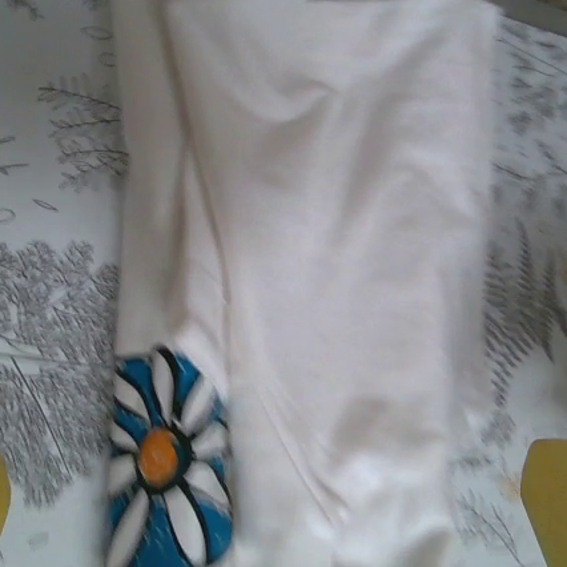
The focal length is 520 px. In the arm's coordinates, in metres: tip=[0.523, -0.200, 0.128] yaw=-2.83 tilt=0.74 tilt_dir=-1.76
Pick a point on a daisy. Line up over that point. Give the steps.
Daisy: pixel (168, 497)
Going straight down, the gripper lands at: (164, 429)
Offset right in the image ≈ 0.001 m
Offset up in the image ≈ -0.021 m
Image right, in the arm's axes = (cos(yaw), sin(yaw)) = (cos(-2.83), sin(-2.83)) = (-0.952, -0.307)
Image up, in the arm's axes = (-sin(yaw), cos(yaw)) = (0.307, -0.952)
Move = offset right × image right + offset up × image up = 0.001 × (-0.952, -0.307) + (-0.021) × (0.307, -0.952) = (-0.007, 0.020) m
Goal = tip + move = (0.523, -0.200) + (-0.007, 0.020) = (0.516, -0.180) m
Distance to move = √((-0.007)² + 0.020²) = 0.021 m
Lined up to begin with (within 0.02 m)? 0.021 ≥ 0.02, so no
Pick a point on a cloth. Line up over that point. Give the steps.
Cloth: pixel (308, 96)
Going straight down, the gripper lands at: (164, 429)
Offset right in the image ≈ 0.058 m
Offset up in the image ≈ 0.127 m
Image right, in the arm's axes = (cos(yaw), sin(yaw)) = (cos(-2.83), sin(-2.83)) = (-0.952, -0.307)
Image up, in the arm's axes = (-sin(yaw), cos(yaw)) = (0.307, -0.952)
Move = offset right × image right + offset up × image up = 0.058 × (-0.952, -0.307) + 0.127 × (0.307, -0.952) = (-0.016, -0.139) m
Goal = tip + move = (0.523, -0.200) + (-0.016, -0.139) = (0.507, -0.339) m
Distance to move = √((-0.016)² + (-0.139)²) = 0.140 m
Lined up to begin with (within 0.02 m)? 0.140 ≥ 0.02, so no
